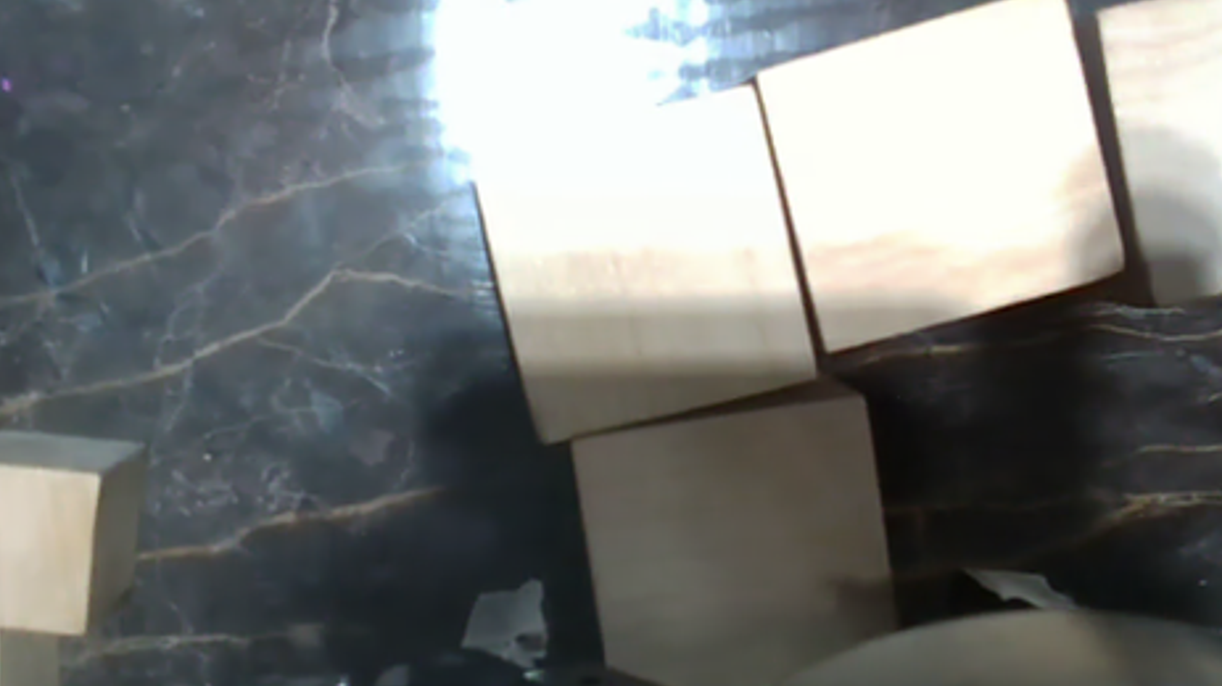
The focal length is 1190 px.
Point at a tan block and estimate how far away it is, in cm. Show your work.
Location: (634, 215)
Edges: (609, 115), (678, 413)
Span in pixels = sqrt((678 - 609)^2 + (413 - 115)^2) = 306 px
True span: about 5.0 cm
Distance = focal length * true span / span in pixels = 1190 * 5.0 / 306 = 19.4 cm
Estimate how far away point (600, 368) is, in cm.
19.6
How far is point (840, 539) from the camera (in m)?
0.20
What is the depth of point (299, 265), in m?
0.24
